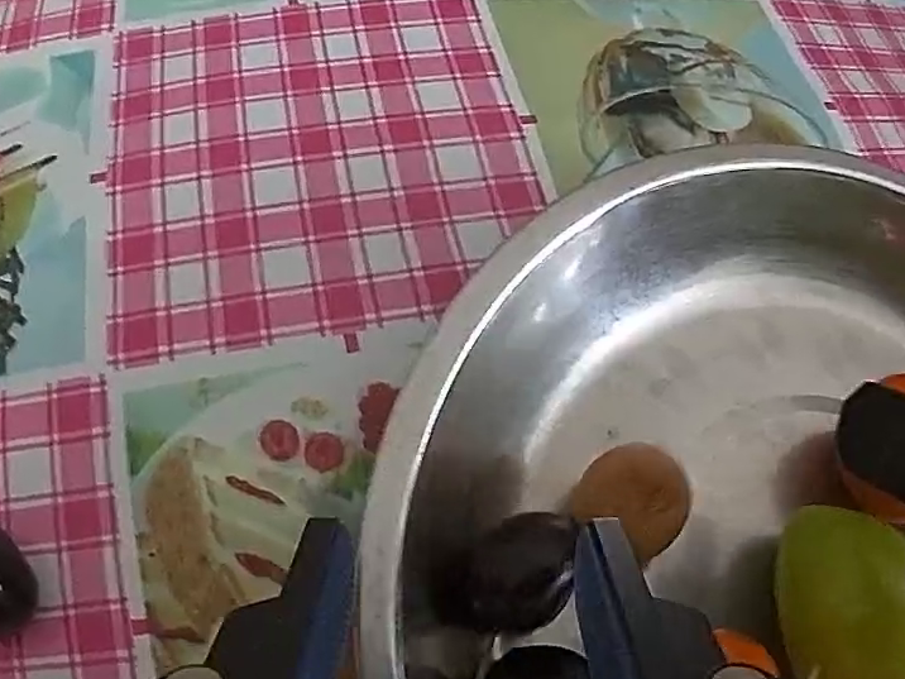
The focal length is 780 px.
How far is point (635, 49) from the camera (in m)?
0.249
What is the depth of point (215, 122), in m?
0.214
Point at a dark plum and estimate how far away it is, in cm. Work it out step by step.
Pixel: (513, 578)
Opposite edges: (498, 633), (512, 516)
Apparent size = sqrt((512 - 498)^2 + (633 - 516)^2) = 118 px
Actual size: about 2.4 cm
Depth = focal length * actual size / apparent size = 780 * 2.4 / 118 = 15.9 cm
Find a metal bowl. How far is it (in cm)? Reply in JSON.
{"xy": [703, 304], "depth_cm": 20.1}
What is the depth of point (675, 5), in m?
0.263
